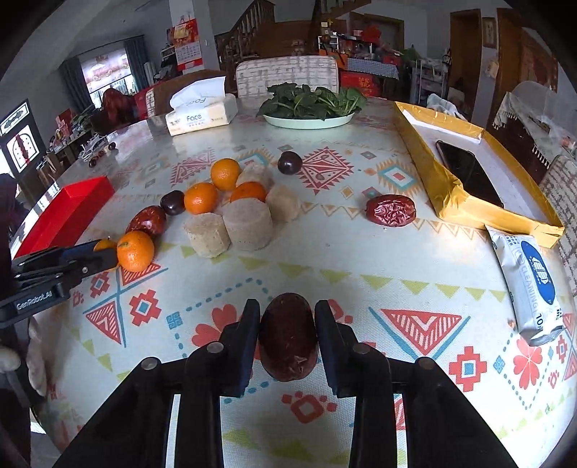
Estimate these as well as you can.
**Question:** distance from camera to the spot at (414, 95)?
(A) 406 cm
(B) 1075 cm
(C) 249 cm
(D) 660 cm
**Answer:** C

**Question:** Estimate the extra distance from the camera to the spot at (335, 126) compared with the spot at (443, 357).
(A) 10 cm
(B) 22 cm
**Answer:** B

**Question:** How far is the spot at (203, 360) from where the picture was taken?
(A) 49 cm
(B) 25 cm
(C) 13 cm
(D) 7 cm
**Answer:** D

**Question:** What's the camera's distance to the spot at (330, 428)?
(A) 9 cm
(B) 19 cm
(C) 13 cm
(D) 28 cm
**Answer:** A

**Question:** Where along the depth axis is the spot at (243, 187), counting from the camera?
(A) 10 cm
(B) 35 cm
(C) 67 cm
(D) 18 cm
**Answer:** D

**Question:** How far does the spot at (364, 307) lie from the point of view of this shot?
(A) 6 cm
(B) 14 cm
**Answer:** B

